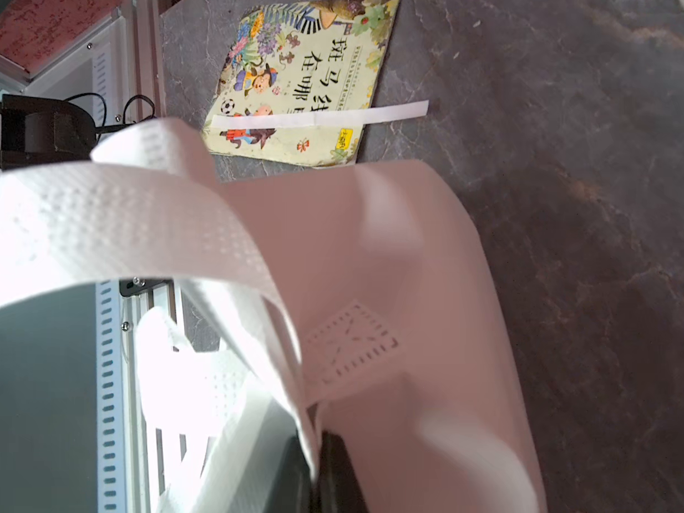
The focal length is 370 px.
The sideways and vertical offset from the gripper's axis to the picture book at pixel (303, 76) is 0.4 inches to the left and 2.4 inches up.
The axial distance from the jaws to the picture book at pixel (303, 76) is 13.5 inches.
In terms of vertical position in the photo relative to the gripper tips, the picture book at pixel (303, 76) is further up.
